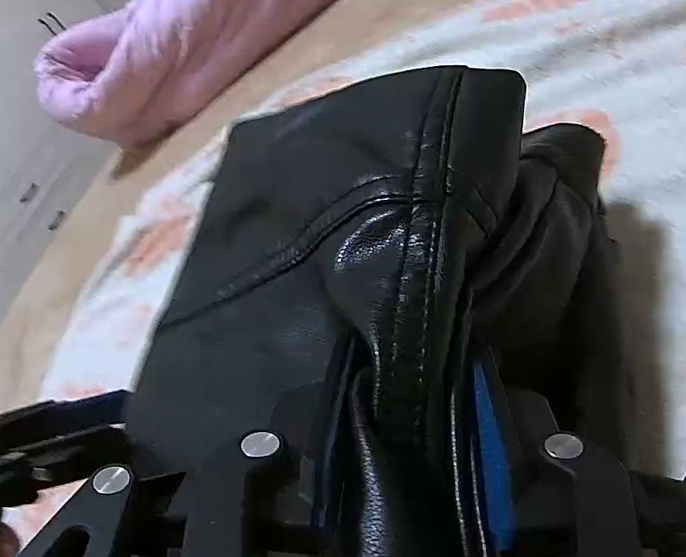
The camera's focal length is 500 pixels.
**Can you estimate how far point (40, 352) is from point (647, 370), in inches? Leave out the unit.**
32.3

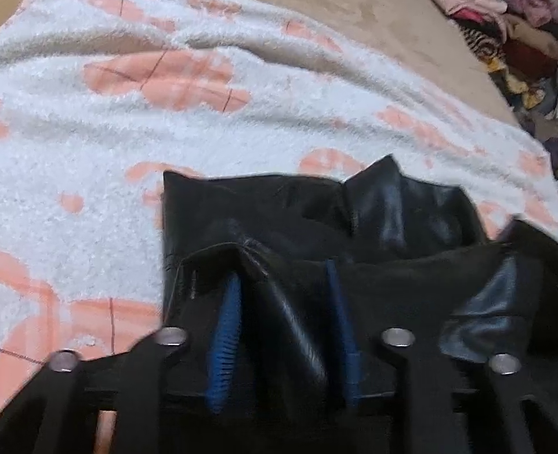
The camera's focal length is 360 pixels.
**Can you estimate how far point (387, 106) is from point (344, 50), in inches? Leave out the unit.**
4.5

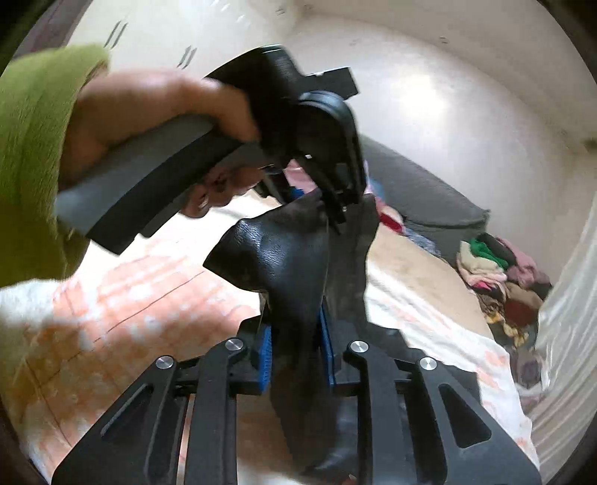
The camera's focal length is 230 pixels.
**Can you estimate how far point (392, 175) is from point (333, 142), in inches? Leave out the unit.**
78.1

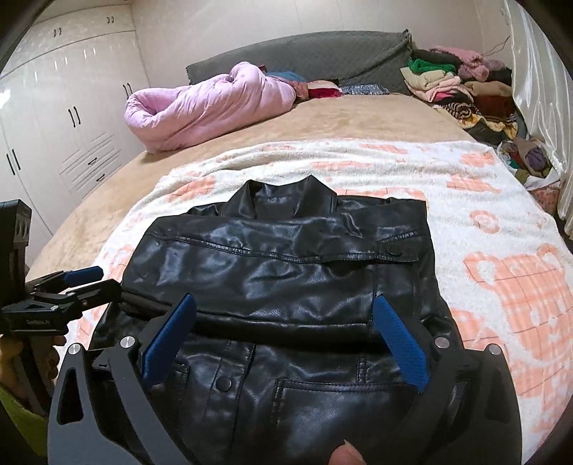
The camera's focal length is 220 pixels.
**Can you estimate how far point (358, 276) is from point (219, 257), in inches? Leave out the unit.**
6.7

